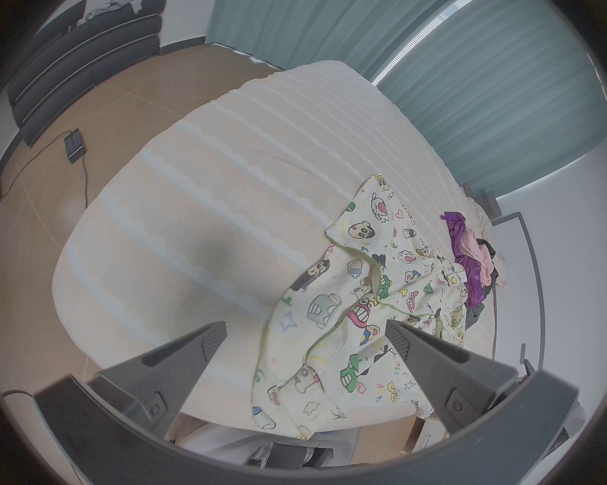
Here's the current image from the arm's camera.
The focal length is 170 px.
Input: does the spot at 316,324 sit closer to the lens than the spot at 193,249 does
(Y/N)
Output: N.
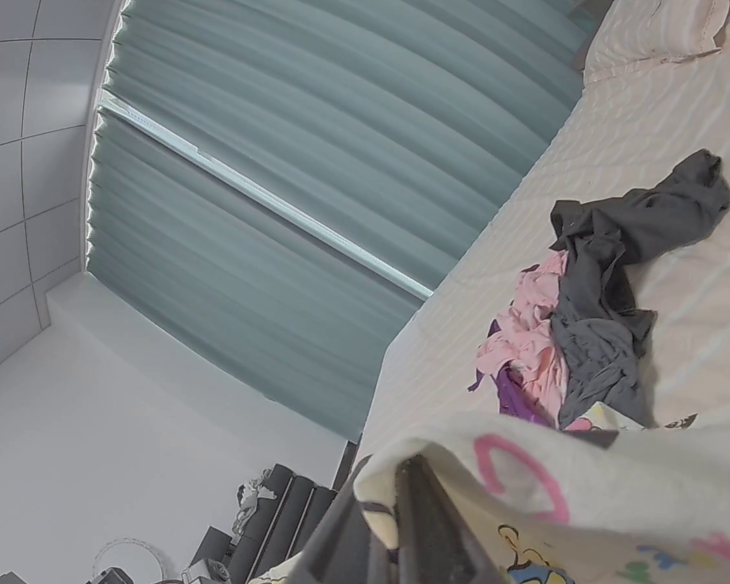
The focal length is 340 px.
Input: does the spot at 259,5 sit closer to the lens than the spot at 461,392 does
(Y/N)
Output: N.
